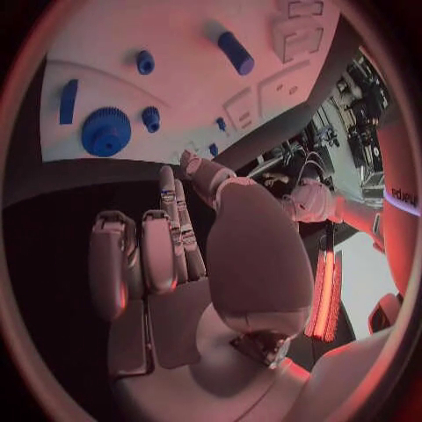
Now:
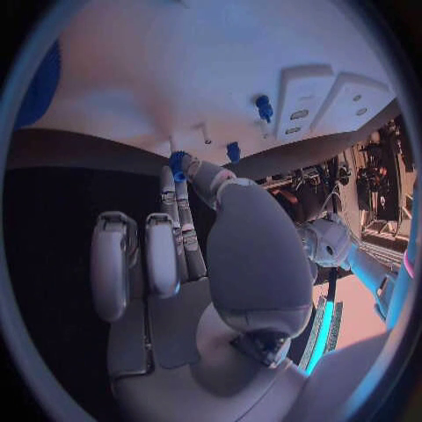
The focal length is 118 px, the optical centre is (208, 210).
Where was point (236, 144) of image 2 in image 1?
[214, 145]
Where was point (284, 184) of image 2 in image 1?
[276, 162]
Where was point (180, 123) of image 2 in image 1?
[180, 144]
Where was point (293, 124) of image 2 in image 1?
[244, 122]
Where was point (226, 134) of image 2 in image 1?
[206, 141]
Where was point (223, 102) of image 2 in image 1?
[199, 129]
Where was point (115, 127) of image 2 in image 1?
[148, 154]
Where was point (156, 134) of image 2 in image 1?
[168, 153]
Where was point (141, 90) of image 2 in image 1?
[162, 136]
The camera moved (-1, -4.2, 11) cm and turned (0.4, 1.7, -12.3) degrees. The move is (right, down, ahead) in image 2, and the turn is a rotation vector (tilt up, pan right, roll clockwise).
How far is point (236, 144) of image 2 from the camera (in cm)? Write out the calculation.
In image 1: (214, 145)
Lens distortion: too large to triangulate
Depth by eye ≈ 17.0 cm
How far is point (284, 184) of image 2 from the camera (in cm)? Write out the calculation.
In image 1: (276, 162)
Lens distortion: too large to triangulate
Depth by eye ≈ 133.3 cm
